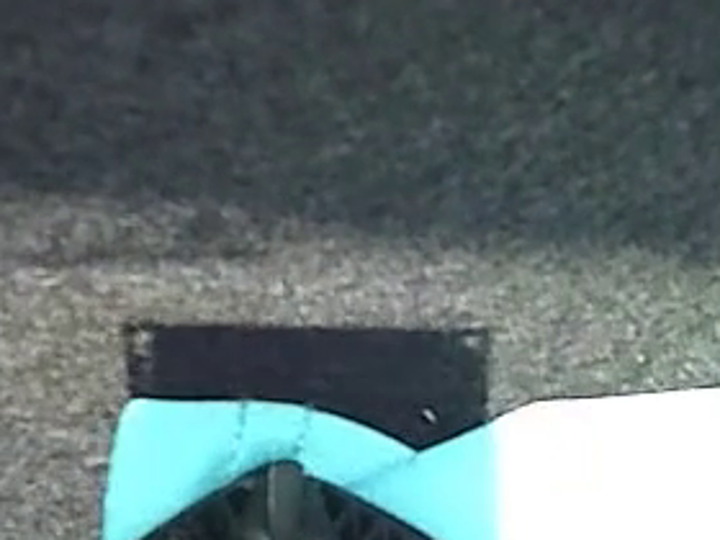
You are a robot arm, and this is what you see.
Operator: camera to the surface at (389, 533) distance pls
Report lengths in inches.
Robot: 4.5
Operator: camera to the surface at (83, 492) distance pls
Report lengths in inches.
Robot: 5.2
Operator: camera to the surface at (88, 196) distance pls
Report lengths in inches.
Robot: 5.0
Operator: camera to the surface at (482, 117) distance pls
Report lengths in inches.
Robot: 4.9
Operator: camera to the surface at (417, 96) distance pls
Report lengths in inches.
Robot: 4.9
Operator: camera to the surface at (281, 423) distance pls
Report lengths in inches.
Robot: 5.2
